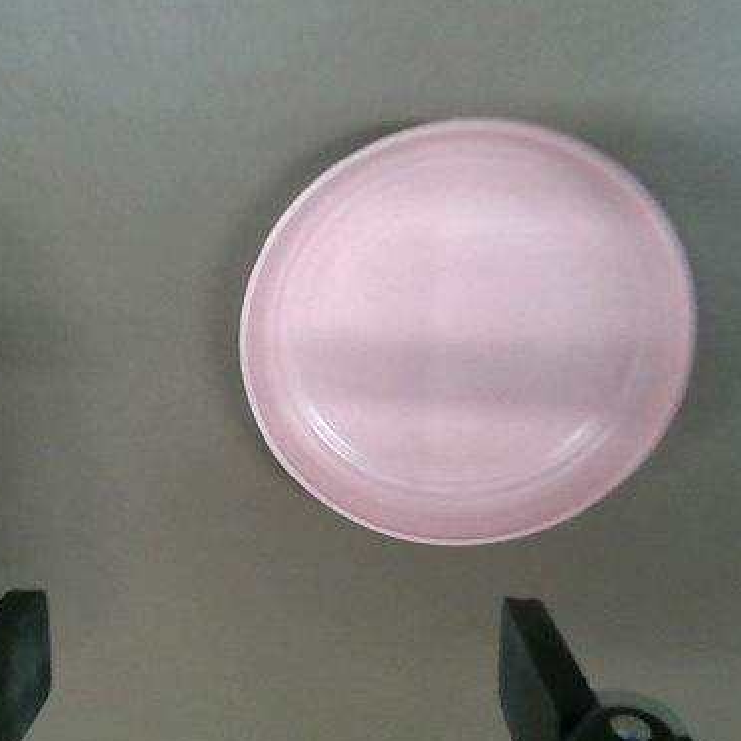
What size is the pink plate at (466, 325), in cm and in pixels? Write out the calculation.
Real size ≈ 20.4 cm
Opposite edges: (242, 331), (694, 331)
Size in the image = 694 - 242 = 452 px
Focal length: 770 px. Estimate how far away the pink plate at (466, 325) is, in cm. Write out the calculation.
Distance from the camera = focal length × real size / size in the image = 770 × 20.4 / 452 = 34.8 cm
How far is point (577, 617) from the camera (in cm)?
41.6
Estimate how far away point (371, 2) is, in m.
0.318
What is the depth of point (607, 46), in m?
0.320
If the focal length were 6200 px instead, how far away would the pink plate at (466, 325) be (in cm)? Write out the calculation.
Distance from the camera = focal length × real size / size in the image = 6200 × 20.4 / 452 = 279.8 cm
